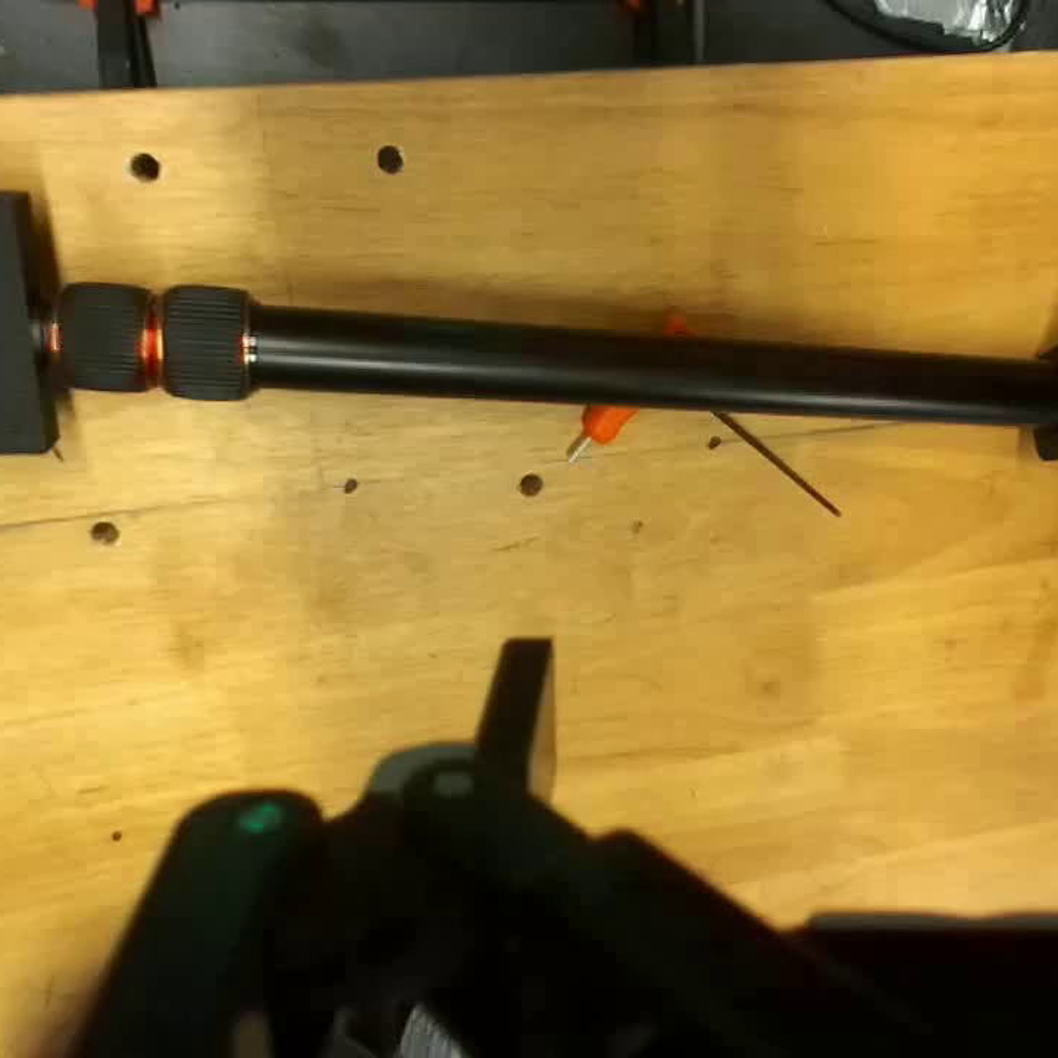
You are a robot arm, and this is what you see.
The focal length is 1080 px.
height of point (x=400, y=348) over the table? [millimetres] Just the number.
42
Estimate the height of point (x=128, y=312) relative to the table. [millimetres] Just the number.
43
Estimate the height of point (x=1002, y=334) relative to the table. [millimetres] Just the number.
0
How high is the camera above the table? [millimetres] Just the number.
409
